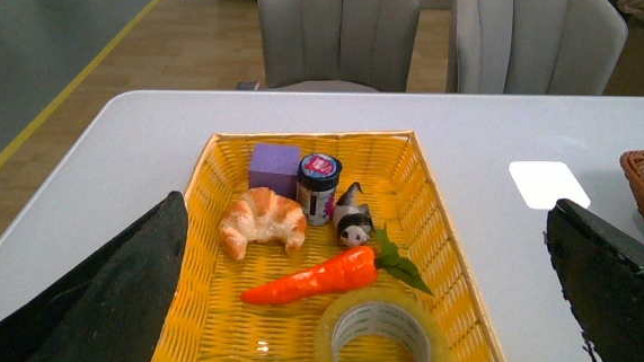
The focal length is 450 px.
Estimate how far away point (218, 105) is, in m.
0.81
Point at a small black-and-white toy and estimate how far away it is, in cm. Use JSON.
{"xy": [351, 218], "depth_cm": 50.1}
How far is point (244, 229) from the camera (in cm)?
47.9
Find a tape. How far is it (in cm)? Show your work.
Position in the image: (384, 312)
Endpoints: (316, 334), (442, 334)
Size in pixels = 442 - 316 = 126 px
True size ≈ 10.5 cm
Depth = focal length * true size / size in pixels = 450 * 10.5 / 126 = 37.5 cm
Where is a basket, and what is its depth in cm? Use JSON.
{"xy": [215, 336], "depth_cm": 41.1}
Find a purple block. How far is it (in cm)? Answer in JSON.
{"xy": [273, 164], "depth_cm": 52.9}
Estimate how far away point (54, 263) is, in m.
0.50
